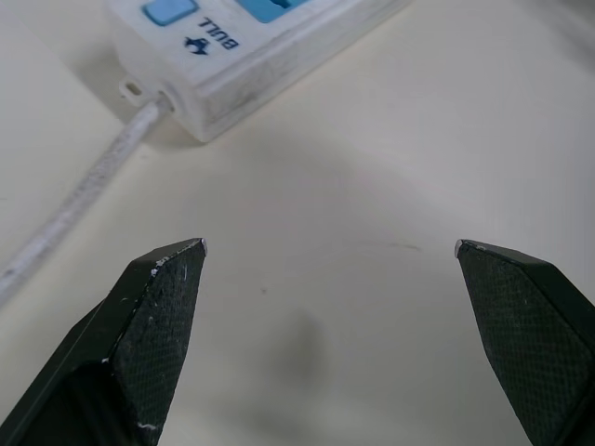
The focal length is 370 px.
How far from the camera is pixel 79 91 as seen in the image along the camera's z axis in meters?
0.16

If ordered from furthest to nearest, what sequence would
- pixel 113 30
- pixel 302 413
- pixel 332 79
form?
pixel 332 79 > pixel 113 30 > pixel 302 413

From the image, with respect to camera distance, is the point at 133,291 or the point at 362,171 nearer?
the point at 133,291

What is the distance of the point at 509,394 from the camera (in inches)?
3.04

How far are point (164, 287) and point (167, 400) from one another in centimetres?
2.3

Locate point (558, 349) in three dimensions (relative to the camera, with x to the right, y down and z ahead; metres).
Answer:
(0.045, 0.022, 0.063)

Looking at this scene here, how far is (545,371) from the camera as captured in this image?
0.07 m

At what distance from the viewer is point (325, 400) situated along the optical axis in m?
0.12

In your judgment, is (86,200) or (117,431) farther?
(86,200)

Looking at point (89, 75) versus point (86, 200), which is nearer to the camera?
point (86, 200)

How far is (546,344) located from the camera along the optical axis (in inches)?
2.59

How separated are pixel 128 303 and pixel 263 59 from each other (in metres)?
0.12

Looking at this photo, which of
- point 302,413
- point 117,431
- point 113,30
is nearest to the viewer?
point 117,431

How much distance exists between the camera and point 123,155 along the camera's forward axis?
14.8 centimetres

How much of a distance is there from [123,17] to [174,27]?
0.02m

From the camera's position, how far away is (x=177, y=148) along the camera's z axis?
158 mm

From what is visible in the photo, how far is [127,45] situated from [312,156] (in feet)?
0.29

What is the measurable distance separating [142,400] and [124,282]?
2.2cm

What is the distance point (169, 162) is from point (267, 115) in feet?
0.17

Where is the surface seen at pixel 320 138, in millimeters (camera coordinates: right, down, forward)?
(11, -40, 173)

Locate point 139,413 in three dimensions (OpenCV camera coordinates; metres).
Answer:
(-0.027, 0.033, 0.063)

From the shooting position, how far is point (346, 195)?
0.538ft

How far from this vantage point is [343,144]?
175 mm
